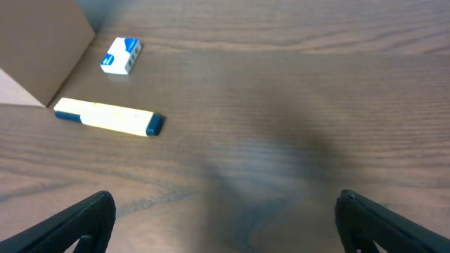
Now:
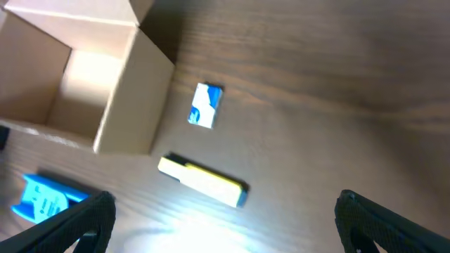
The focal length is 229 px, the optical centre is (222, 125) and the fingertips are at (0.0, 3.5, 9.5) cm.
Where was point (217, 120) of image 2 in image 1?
[133, 67]
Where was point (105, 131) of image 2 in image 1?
out of view
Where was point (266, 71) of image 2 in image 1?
[183, 31]
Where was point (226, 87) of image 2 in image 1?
[145, 44]
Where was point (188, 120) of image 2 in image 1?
[101, 65]
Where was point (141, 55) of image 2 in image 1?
out of view
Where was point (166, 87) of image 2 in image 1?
[82, 47]
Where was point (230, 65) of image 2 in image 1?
[150, 30]
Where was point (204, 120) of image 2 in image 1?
[118, 62]
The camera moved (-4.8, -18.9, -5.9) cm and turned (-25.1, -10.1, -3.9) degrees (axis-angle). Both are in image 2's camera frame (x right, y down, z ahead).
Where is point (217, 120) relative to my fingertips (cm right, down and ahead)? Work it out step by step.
Same point in image 1: (133, 67)
Lens distortion: small
With the camera's turn undone = (133, 67) rotated by (25.1, 10.1, 3.9) degrees = (170, -61)
Disparity in y = -61 − 120 = -181 px
Pixels from centre = -61 − 125 = -186 px
Depth = (focal length × move down − pixels from centre × move ahead) ÷ disparity = (229 × (-18.9) − (-186) × (-5.9)) ÷ (-181) = (-4328.1 − 1097.4) ÷ (-181) = -5425.5 ÷ (-181) = 30.0 cm
Right of the camera = (x − centre x) × depth ÷ focal length = (217 − 222) × 30.0 ÷ 229 = -0.7 cm
Down from the camera = (y − centre y) × depth ÷ focal length = (120 − 125) × 30.0 ÷ 229 = -0.7 cm
From the fingertips = (right, down, depth) − fingertips = (-0.7, -0.7, 30.0) − (0.0, 3.5, 9.5) = (-0.7, -4.2, 20.5) cm
Between the fingers? no
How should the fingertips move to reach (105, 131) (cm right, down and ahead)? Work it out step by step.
Same point in image 1: out of view, so can't triangulate
Estimated depth ≈ 22.0 cm
Right of the camera = (x − centre x) × depth ÷ focal length = (105 − 222) × 22.0 ÷ 229 = -11.2 cm
Down from the camera = (y − centre y) × depth ÷ focal length = (131 − 125) × 22.0 ÷ 229 = 0.6 cm
From the fingertips = (right, down, depth) − fingertips = (-11.2, 0.6, 22.0) − (0.0, 3.5, 9.5) = (-11.2, -2.9, 12.5) cm
Between the fingers? no
